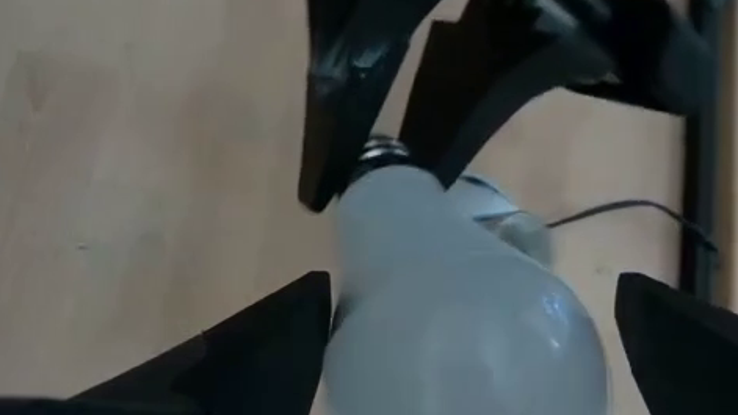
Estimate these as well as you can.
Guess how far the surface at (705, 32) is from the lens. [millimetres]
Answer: 425 mm
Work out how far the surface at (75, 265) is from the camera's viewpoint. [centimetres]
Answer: 26.2 cm
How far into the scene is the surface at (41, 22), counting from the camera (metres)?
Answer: 0.266 m
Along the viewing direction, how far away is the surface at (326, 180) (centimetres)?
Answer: 14.0 cm
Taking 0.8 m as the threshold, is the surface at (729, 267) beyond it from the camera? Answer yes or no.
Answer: No
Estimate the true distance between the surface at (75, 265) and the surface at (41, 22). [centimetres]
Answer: 12.1 cm
